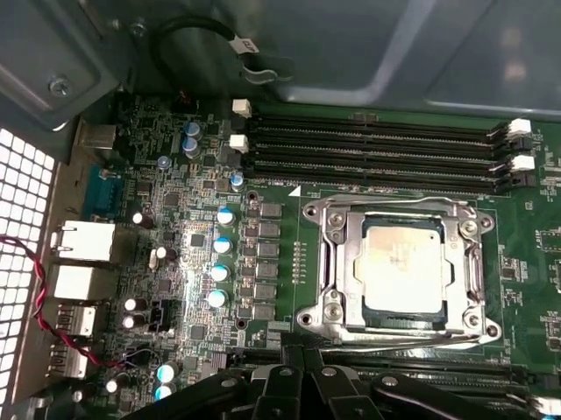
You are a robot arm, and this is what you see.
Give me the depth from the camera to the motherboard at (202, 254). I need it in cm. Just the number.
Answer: 18.0
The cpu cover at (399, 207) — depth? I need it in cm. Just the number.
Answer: 18.4
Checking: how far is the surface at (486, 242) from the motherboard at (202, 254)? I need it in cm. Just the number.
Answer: 15.1
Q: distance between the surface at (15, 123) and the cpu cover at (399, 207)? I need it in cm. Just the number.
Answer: 17.4
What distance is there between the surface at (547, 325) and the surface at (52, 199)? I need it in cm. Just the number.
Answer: 24.6
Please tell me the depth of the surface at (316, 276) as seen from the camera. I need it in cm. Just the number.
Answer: 17.9
